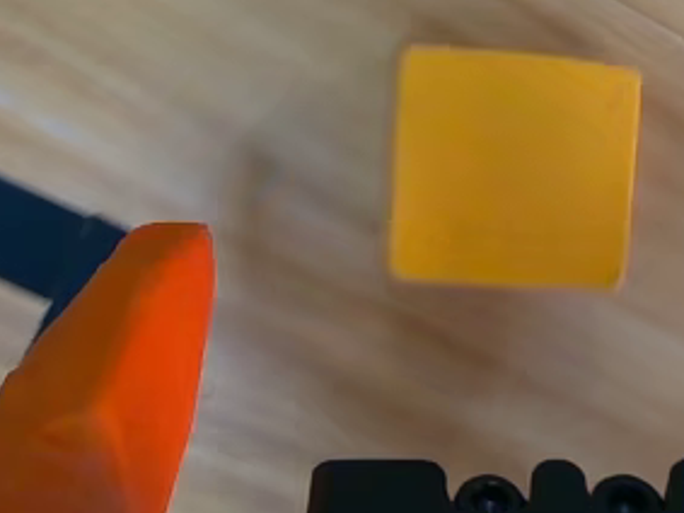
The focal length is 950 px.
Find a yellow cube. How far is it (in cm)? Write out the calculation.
Location: (516, 143)
Opposite edges: (395, 162), (631, 178)
Span in the image = sqrt((631 - 395)^2 + (178 - 162)^2) = 237 px
True span: about 4.0 cm
Depth = focal length * true span / span in the image = 950 * 4.0 / 237 = 16.0 cm
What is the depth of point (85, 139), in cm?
18.7
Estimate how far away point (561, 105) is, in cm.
15.6
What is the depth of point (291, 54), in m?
0.189
